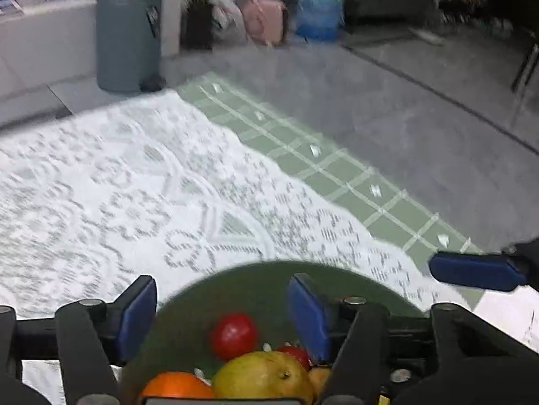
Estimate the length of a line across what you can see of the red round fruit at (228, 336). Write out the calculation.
Real span: about 3.0 cm
Endpoints: (210, 344), (255, 327)
Apparent span = sqrt((255 - 210)^2 + (344 - 327)^2) = 48 px
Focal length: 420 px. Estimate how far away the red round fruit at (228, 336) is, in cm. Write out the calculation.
Depth = focal length * real span / apparent span = 420 * 3.0 / 48 = 26.2 cm
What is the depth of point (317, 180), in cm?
47.2
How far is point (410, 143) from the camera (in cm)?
142.9
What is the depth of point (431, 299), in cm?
34.2
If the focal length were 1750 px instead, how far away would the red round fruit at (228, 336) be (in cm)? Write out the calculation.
Depth = focal length * real span / apparent span = 1750 * 3.0 / 48 = 109.4 cm
